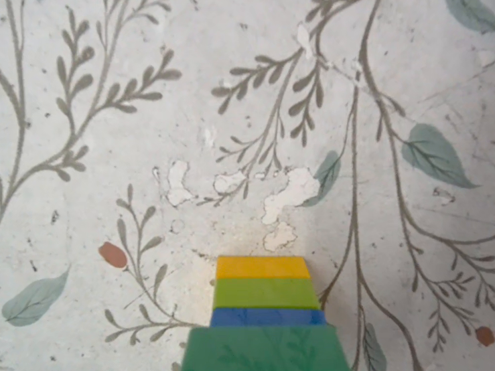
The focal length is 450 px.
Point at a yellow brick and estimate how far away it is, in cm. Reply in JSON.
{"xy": [231, 267], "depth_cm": 15.6}
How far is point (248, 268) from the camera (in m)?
0.16
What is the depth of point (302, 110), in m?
0.15
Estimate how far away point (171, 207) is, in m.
0.16
